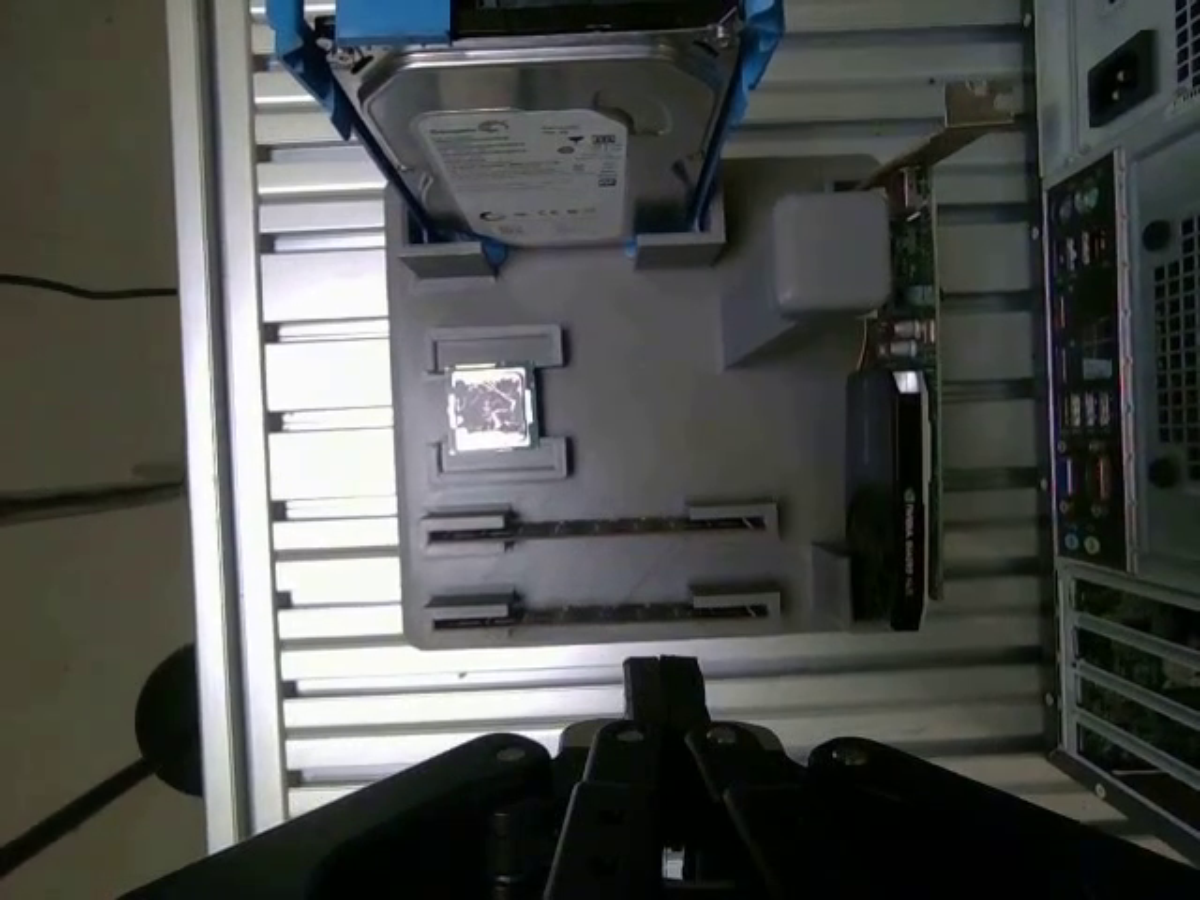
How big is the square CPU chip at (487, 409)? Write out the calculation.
Physical span ≈ 3.5 cm
Edge pixels: (448, 411), (532, 407)
Apparent span = sqrt((532 - 448)^2 + (411 - 407)^2) = 84 px
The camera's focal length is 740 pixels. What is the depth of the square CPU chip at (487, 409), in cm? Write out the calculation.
Distance = focal length * physical span / apparent span = 740 * 3.5 / 84 = 30.8 cm
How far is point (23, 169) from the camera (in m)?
1.174
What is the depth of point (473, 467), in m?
0.312
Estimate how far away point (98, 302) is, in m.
1.174
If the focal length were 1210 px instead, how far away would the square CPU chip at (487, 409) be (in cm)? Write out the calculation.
Distance = focal length * physical span / apparent span = 1210 * 3.5 / 84 = 50.4 cm
